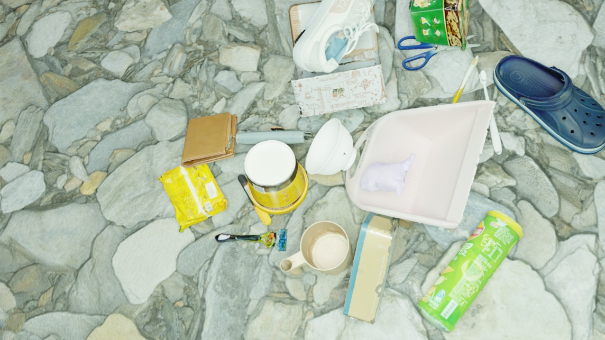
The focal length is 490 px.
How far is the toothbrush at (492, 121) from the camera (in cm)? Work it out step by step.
Opposite edges: (482, 70), (499, 154)
Physical size parallel to the image plane ≈ 17.0 cm
Size in the image = √((499 − 482)² + (154 − 70)²) = 86 px
Depth = focal length × physical size ÷ size in the image = 490 × 17.0 ÷ 86 = 96.9 cm
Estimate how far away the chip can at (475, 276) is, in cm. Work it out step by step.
Opposite edges: (509, 217), (430, 323)
Physical size parallel to the image plane ≈ 22.7 cm
Size in the image = √((509 − 430)² + (323 − 217)²) = 132 px
Depth = focal length × physical size ÷ size in the image = 490 × 22.7 ÷ 132 = 84.3 cm
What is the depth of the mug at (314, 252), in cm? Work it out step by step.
Opposite edges: (281, 261), (351, 261)
Physical size parallel to the image plane ≈ 12.4 cm
Size in the image = 351 − 281 = 70 px
Depth = focal length × physical size ÷ size in the image = 490 × 12.4 ÷ 70 = 86.8 cm
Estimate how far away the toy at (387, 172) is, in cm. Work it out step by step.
Opposite edges: (360, 187), (415, 154)
Physical size parallel to the image plane ≈ 10.9 cm
Size in the image = √((415 − 360)² + (187 − 154)²) = 64 px
Depth = focal length × physical size ÷ size in the image = 490 × 10.9 ÷ 64 = 83.5 cm
